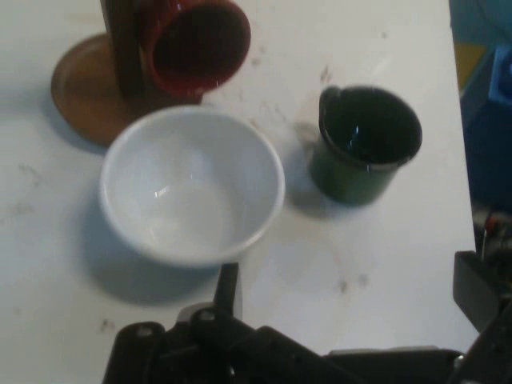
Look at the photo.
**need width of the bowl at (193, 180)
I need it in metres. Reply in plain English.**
Around 0.140 m, I'd say.

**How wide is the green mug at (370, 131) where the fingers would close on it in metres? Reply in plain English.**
Best guess: 0.081 m.

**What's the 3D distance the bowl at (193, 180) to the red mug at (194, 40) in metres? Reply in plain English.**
Estimated: 0.140 m.

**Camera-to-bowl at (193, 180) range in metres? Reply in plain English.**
0.447 m.

